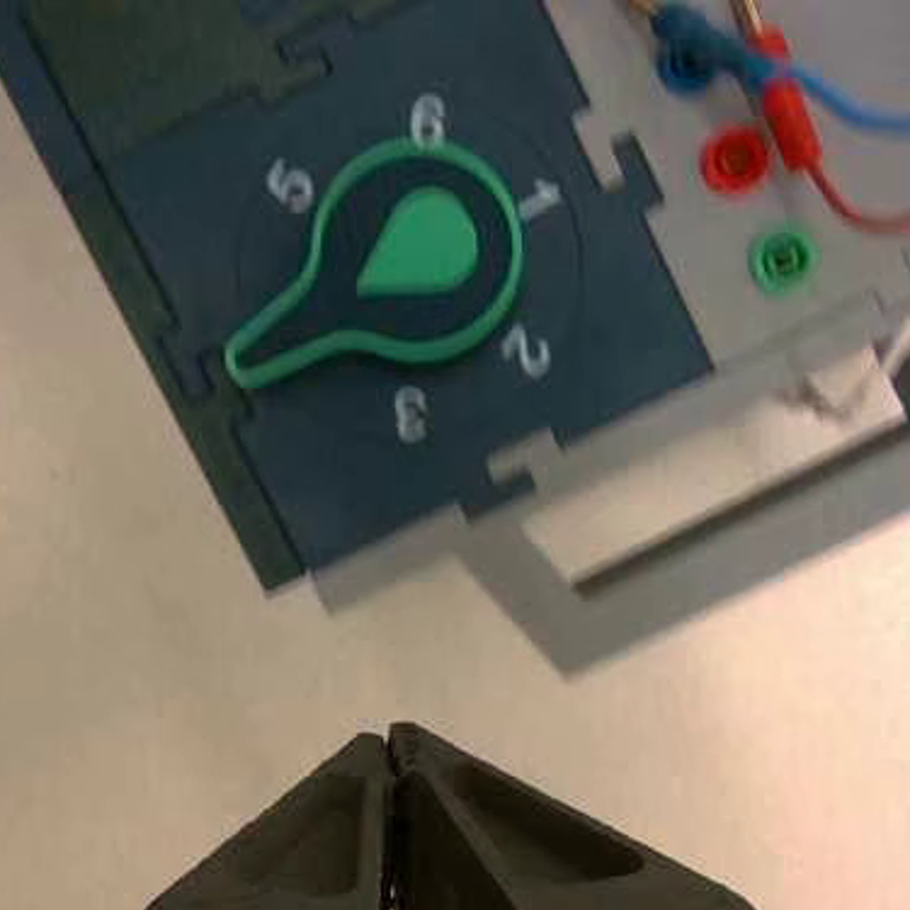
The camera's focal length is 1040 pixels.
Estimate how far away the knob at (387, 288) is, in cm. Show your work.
Real size ≈ 3.9 cm
Endpoints: (308, 238), (476, 345)
Size in pixels = √((476 − 308)² + (345 − 238)²) = 199 px
Depth = focal length × real size / size in pixels = 1040 × 3.9 / 199 = 20.4 cm
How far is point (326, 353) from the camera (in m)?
0.21
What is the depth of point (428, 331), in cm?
20.5
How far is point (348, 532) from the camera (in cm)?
23.1
